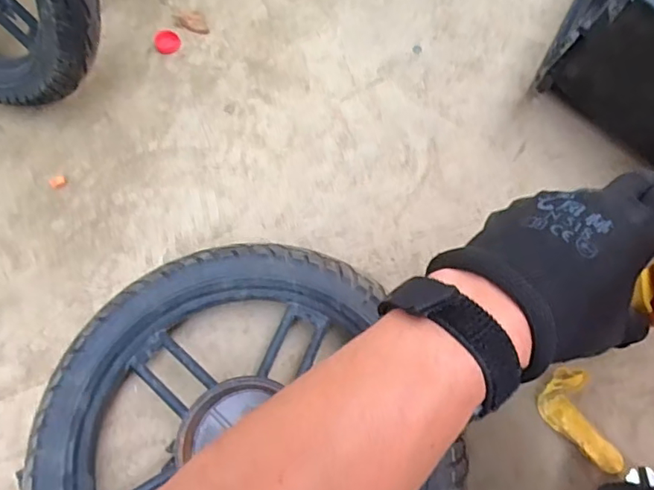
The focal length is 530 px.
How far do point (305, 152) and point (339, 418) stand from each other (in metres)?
0.50

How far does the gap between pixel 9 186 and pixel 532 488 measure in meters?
0.66

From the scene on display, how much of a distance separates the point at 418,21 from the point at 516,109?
185mm

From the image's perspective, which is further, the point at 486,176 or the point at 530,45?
the point at 530,45

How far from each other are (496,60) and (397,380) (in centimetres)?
62.6

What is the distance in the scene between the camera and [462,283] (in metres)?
0.24

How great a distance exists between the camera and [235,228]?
61.2 centimetres

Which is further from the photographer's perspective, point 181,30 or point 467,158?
point 181,30

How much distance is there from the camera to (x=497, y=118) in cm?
67.0

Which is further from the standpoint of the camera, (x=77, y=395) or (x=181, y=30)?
(x=181, y=30)

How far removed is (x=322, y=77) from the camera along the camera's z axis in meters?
0.70

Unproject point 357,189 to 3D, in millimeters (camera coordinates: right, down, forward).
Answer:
(37, -66, 630)

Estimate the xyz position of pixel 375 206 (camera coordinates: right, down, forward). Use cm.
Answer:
(5.7, -4.5, 62.2)

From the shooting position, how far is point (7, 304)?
570 millimetres

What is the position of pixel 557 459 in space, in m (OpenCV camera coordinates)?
(0.229, 0.213, 0.527)

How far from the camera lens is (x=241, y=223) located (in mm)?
614

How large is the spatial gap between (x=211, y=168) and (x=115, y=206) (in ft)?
0.39

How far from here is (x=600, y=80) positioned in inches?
23.87

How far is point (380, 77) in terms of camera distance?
27.37 inches

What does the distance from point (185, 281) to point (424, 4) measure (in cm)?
51.6

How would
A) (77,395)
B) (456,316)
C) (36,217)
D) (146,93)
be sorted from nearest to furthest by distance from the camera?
(456,316)
(77,395)
(36,217)
(146,93)

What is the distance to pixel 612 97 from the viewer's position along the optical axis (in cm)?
61.4

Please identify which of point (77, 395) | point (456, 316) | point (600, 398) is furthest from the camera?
point (600, 398)
